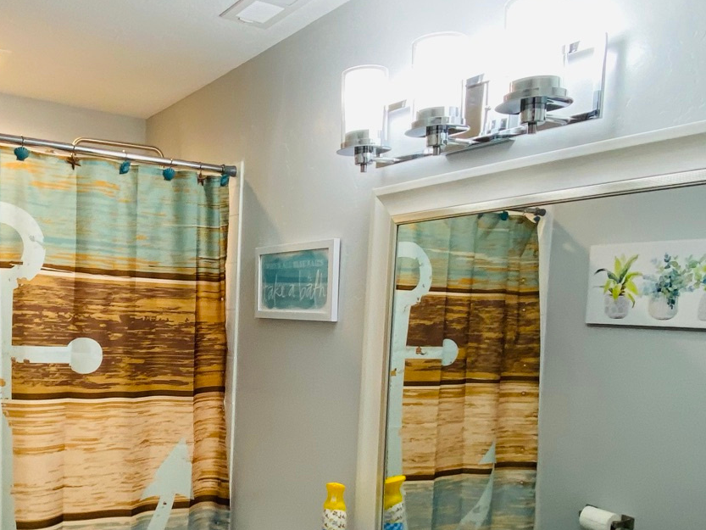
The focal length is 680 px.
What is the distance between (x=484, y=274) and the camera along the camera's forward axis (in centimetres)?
154

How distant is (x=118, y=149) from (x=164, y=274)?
0.75 m

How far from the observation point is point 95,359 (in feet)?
6.60

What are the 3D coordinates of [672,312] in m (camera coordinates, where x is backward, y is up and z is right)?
(-1.23, -0.10, 0.50)

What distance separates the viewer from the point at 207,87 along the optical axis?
8.09 ft

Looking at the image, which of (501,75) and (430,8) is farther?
(430,8)

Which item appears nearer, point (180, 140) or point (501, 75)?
point (501, 75)

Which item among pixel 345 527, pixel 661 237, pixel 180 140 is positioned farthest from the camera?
pixel 180 140

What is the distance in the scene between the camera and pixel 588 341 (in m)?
1.34

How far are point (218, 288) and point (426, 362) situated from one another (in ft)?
3.05

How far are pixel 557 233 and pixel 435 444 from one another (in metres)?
0.54

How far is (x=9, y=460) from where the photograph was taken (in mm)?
1848

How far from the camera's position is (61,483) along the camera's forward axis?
1922 millimetres

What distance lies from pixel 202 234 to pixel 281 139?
42cm

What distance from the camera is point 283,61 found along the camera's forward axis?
2114mm

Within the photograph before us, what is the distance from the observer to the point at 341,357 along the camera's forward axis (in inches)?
72.1

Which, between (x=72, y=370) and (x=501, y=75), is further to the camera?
(x=72, y=370)

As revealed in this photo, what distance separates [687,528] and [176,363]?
4.98 ft

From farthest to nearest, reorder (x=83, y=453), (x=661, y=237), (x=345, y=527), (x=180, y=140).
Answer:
(x=180, y=140), (x=83, y=453), (x=345, y=527), (x=661, y=237)

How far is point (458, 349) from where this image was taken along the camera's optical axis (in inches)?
62.2

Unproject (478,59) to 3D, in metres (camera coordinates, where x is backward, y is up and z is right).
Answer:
(-1.54, 0.39, 0.23)

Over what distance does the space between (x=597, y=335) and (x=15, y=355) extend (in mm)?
1532

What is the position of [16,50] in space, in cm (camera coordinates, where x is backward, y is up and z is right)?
(-206, 64, -103)
